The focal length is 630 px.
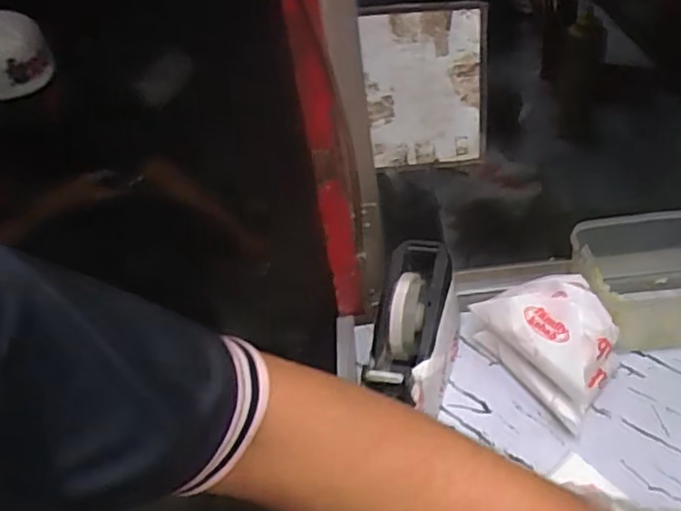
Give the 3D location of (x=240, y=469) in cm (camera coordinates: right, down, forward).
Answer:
(-5.5, 12.4, 38.6)

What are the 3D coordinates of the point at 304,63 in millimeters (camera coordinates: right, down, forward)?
(-27, -164, 556)

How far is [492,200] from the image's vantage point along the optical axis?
0.76 m

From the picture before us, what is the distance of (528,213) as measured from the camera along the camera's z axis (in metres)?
0.76

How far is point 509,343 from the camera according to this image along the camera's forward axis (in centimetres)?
59.9

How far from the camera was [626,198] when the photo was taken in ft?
2.41

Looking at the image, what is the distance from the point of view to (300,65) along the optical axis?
560 mm

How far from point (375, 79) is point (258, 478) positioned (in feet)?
1.16

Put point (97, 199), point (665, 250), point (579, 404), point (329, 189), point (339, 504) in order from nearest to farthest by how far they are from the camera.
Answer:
point (339, 504)
point (579, 404)
point (329, 189)
point (665, 250)
point (97, 199)

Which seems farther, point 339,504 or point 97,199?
point 97,199

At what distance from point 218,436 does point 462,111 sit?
372mm

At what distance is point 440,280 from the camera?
622 mm

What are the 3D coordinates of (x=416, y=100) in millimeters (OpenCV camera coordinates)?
(72, -142, 578)

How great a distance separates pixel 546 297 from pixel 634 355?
125 mm

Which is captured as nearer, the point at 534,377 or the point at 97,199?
the point at 534,377

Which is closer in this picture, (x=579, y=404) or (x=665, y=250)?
(x=579, y=404)

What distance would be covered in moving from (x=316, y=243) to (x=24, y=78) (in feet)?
2.23

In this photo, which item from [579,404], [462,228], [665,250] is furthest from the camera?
[462,228]

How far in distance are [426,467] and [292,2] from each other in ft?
1.18

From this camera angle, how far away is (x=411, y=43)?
1.792 ft

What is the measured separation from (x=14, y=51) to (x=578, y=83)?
0.98m

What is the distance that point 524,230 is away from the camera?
30.34 inches

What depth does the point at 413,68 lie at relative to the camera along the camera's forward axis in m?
0.56
